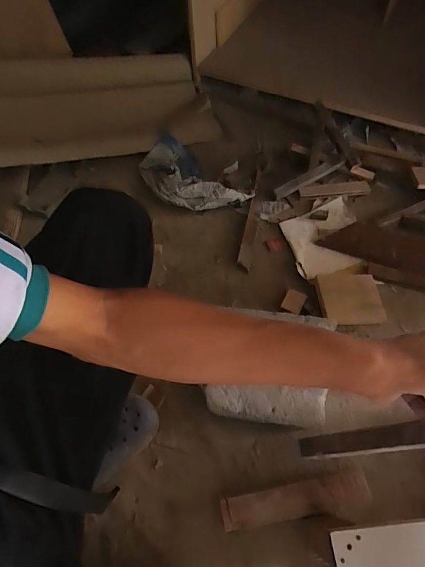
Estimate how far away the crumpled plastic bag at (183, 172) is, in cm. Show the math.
Endpoints: (159, 137), (248, 200)
True size: about 28.5 cm
Apparent size = sqrt((248 - 159)^2 + (200 - 137)^2) = 109 px
Focal length: about 360 px
Depth = focal length * true size / apparent size = 360 * 28.5 / 109 = 94.1 cm
